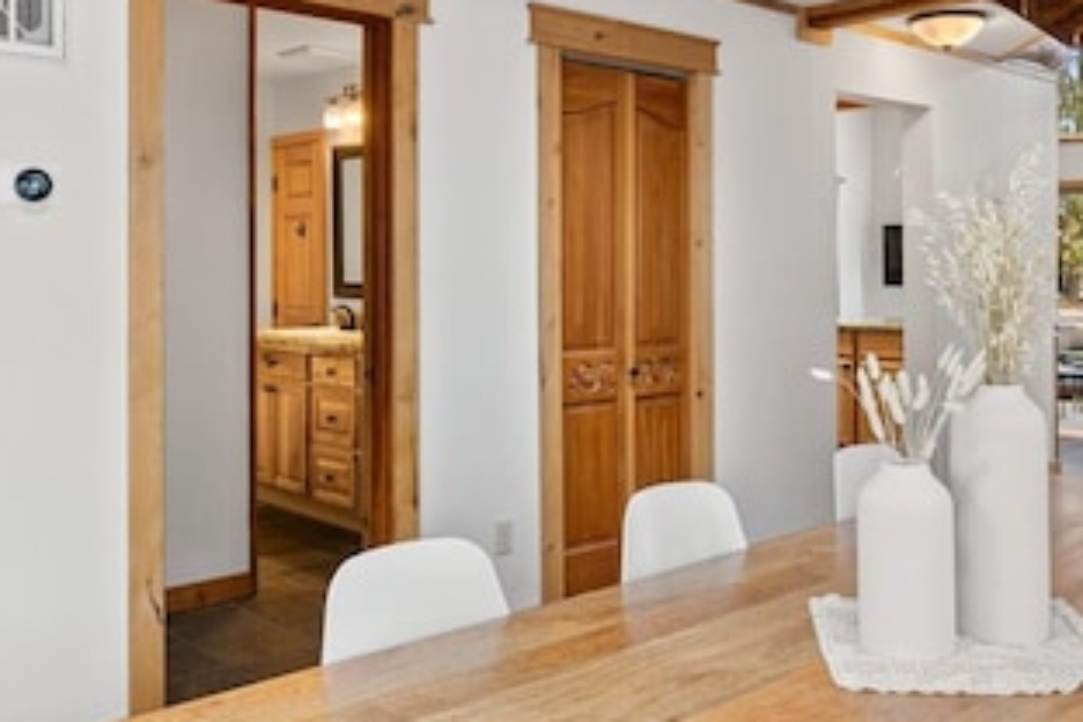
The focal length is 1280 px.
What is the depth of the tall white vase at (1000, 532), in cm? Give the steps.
Edges: (1000, 384), (1001, 645)
True size ≈ 36.2 cm
Apparent size = √((1001 − 1000)² + (645 − 384)²) = 261 px
Distance = focal length × true size ÷ apparent size = 1280 × 36.2 ÷ 261 = 177.5 cm
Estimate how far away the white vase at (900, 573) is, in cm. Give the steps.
Edges: (903, 459), (908, 660)
True size ≈ 26.8 cm
Apparent size = √((908 − 903)² + (660 − 459)²) = 201 px
Distance = focal length × true size ÷ apparent size = 1280 × 26.8 ÷ 201 = 170.7 cm
